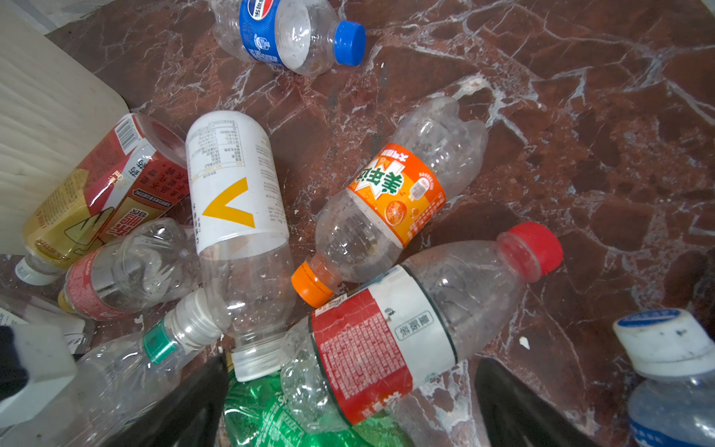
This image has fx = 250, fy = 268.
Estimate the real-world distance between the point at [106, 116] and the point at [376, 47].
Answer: around 30.5 centimetres
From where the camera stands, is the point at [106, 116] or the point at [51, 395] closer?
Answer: the point at [51, 395]
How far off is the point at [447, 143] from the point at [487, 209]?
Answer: around 7.2 centimetres
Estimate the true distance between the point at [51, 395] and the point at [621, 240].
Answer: around 33.1 centimetres
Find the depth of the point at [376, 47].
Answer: around 25.6 centimetres
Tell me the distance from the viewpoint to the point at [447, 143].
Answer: around 15.6 centimetres
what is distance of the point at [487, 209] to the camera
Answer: around 19.6 centimetres
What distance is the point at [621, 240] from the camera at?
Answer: around 17.2 centimetres
